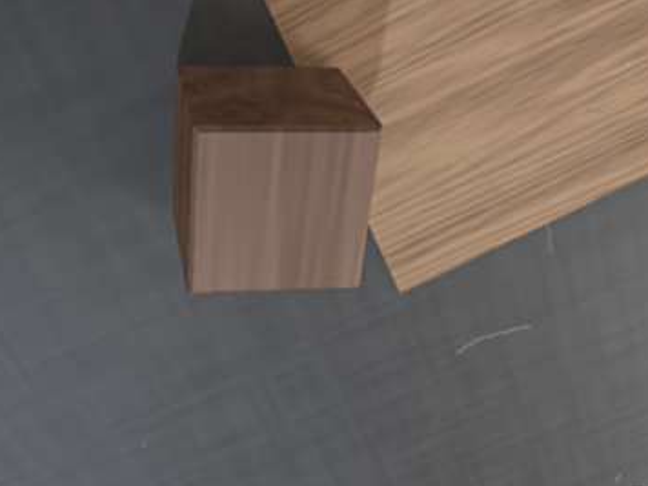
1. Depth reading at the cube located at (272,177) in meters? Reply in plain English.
That's 0.184 m.
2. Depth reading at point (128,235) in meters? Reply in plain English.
That's 0.228 m.
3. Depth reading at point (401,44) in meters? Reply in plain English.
That's 0.219 m.
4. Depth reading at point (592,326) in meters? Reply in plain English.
That's 0.281 m.
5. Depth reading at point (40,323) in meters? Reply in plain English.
That's 0.235 m.
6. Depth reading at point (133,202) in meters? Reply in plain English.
That's 0.224 m.
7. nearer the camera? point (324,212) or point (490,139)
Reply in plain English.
It looks like point (324,212) is nearer.
